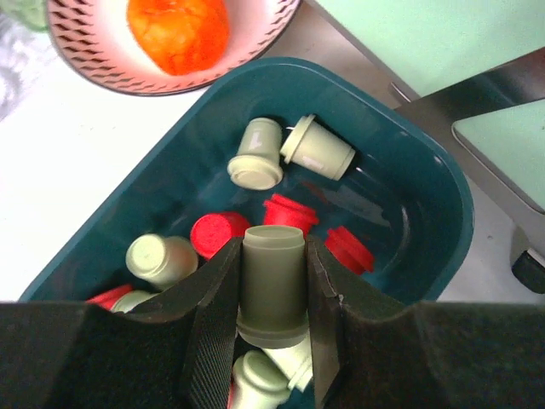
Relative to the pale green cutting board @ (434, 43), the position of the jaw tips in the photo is lower.
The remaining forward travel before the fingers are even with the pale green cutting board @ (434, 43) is 9 cm.
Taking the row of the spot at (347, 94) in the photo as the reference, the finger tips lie below it.
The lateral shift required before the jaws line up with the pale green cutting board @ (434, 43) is 9 cm to the right.
